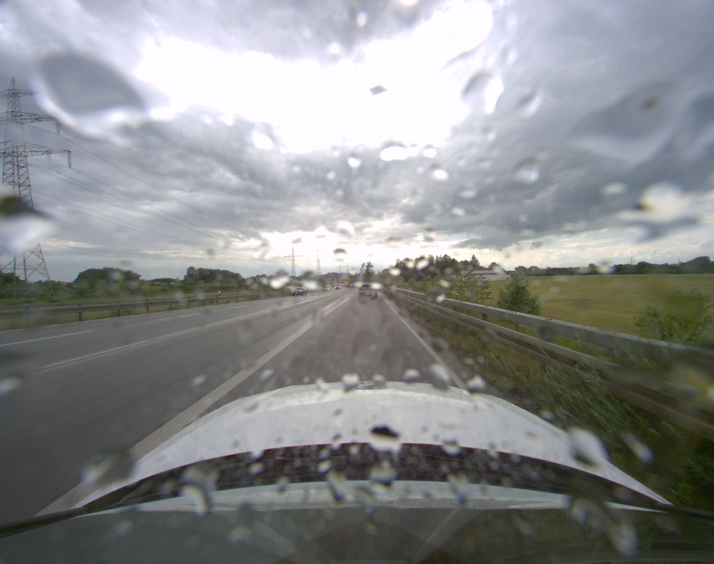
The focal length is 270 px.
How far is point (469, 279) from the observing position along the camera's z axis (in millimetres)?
32234

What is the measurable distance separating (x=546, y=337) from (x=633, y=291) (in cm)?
9343

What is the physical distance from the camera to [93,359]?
18.1 feet

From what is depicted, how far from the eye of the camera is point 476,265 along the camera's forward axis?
2960cm

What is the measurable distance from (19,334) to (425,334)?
13298 millimetres

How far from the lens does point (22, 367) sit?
5.07m

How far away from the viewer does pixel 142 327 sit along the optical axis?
9898 mm

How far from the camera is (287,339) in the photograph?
7117 mm

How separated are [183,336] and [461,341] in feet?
25.9

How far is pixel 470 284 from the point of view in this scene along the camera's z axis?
30.9 meters

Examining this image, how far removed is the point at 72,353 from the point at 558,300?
6211 centimetres

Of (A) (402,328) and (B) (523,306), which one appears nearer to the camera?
(A) (402,328)

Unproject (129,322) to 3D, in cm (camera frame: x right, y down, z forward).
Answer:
(-1014, 180, 1163)

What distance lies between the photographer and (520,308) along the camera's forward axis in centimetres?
1996

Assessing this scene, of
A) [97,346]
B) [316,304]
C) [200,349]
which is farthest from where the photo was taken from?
[316,304]

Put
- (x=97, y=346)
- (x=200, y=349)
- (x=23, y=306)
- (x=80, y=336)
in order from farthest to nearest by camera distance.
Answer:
1. (x=23, y=306)
2. (x=80, y=336)
3. (x=97, y=346)
4. (x=200, y=349)

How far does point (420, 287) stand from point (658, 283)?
134 feet

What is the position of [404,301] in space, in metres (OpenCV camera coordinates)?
(2.76, 1.37, 17.40)

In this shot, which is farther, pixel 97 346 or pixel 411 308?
pixel 411 308

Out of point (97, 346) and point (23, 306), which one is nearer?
point (97, 346)

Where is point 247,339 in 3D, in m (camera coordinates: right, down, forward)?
(-3.11, 1.58, 7.24)

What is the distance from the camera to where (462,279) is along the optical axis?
103 feet

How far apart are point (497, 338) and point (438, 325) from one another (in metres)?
4.14
